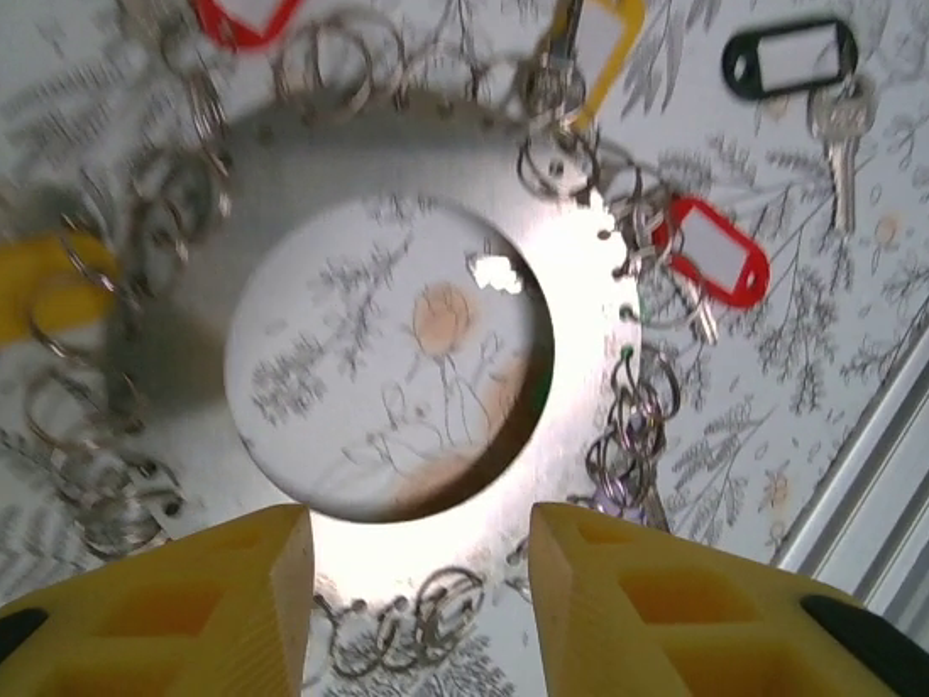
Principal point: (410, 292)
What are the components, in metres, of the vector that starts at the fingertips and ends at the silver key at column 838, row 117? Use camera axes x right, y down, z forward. (0.137, -0.091, 0.117)
